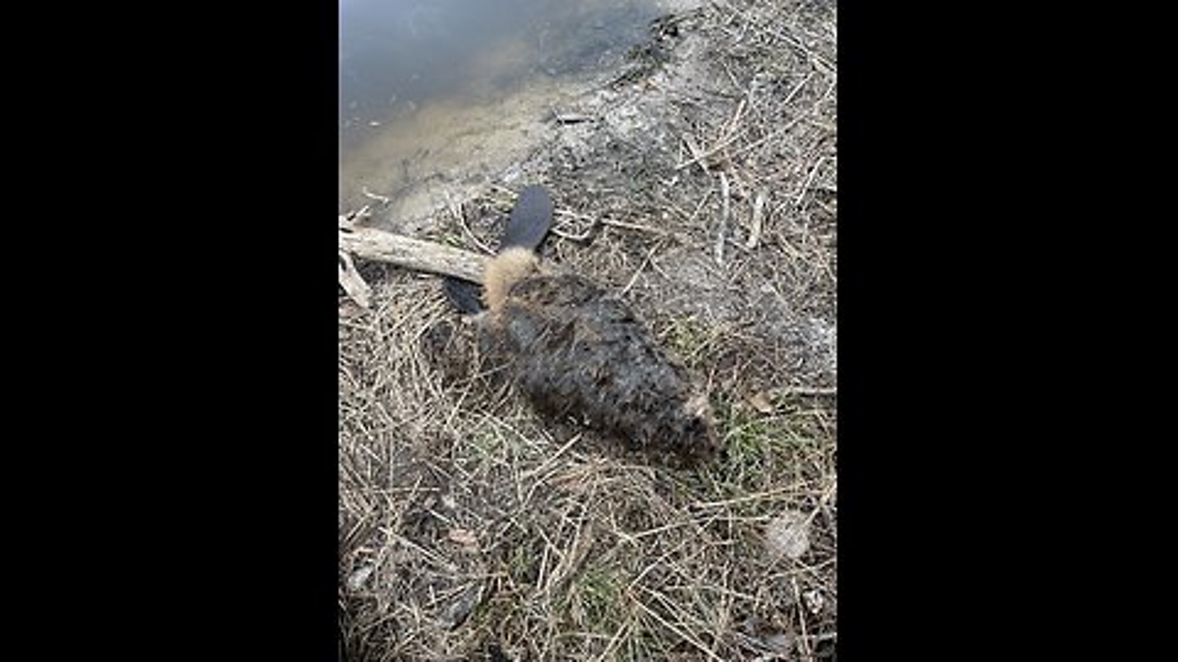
Query: From the camera, how far is the dead beaver?
Result: ~12.1 ft
Query: What's the distance from my viewpoint to the driftwood log near (x=401, y=258)?
Result: ~12.9 ft
Query: With the gripper opened to 2 ft, will the dead beaver fit between the fingers? Return a boolean.
Result: True
